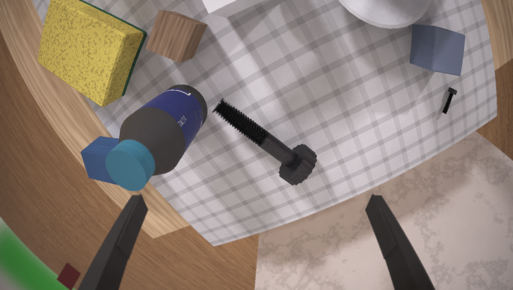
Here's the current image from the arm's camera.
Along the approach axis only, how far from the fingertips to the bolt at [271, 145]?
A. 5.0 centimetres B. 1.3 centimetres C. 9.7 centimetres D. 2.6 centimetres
C
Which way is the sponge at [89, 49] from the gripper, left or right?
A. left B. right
A
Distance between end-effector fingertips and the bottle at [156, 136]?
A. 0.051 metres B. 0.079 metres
B
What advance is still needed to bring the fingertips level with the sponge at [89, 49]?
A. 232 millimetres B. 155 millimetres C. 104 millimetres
C
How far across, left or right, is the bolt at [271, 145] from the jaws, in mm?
right: 13 millimetres
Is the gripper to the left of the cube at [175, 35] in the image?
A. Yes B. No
B
